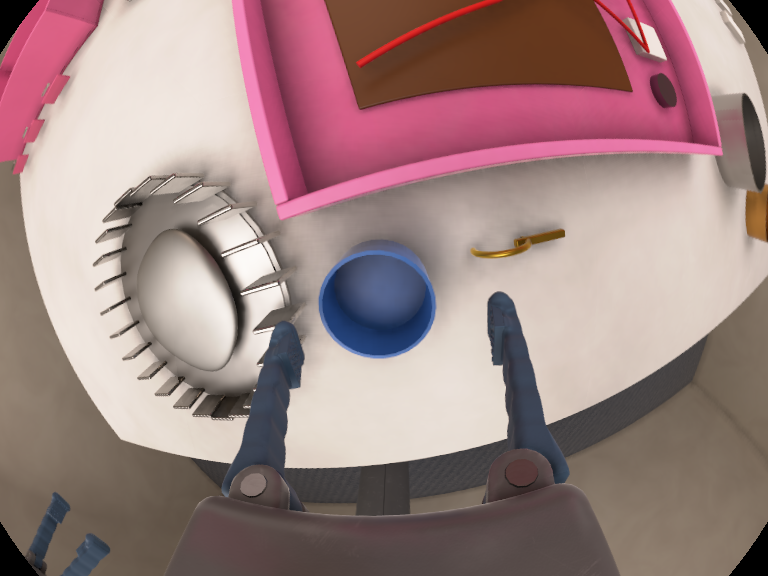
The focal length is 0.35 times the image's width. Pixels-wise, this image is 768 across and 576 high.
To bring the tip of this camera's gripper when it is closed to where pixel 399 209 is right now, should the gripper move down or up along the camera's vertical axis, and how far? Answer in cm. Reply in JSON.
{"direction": "up", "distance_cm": 9.3}

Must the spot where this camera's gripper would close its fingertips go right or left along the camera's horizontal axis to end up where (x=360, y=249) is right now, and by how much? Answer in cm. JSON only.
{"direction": "left", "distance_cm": 2.2}

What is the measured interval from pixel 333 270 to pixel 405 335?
8.7cm

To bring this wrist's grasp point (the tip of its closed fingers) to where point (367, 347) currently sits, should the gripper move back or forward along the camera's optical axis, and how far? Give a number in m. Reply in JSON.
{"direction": "forward", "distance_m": 0.052}

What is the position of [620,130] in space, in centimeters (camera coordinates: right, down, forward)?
(24.2, -16.1, 16.7)

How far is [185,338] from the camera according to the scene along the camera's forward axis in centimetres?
24.5

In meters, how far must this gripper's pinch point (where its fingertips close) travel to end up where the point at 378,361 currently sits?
0.11

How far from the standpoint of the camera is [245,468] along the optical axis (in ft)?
0.21

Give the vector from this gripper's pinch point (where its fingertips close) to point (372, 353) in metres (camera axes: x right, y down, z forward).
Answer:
(-0.014, 0.028, 0.045)

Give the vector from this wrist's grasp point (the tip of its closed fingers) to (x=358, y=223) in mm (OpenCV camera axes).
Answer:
(-27, -82, 54)

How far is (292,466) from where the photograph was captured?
1.172 ft

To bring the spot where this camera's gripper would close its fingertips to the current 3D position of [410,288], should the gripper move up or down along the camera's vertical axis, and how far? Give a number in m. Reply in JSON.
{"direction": "up", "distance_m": 0.026}

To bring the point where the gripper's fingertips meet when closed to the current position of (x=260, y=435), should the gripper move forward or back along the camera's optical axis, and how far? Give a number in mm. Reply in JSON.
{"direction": "back", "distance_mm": 91}

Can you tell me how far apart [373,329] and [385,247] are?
0.09 metres

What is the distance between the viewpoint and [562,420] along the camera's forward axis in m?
1.26

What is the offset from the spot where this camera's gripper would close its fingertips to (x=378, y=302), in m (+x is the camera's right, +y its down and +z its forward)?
(-0.010, -0.013, 0.075)

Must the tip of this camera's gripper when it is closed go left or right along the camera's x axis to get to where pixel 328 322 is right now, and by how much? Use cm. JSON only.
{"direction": "left", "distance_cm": 5.0}

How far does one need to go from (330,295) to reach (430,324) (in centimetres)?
8.9

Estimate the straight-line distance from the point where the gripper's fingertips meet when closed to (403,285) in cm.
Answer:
7.6

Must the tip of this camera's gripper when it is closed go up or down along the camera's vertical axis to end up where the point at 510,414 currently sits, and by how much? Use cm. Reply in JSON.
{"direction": "down", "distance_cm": 2.0}
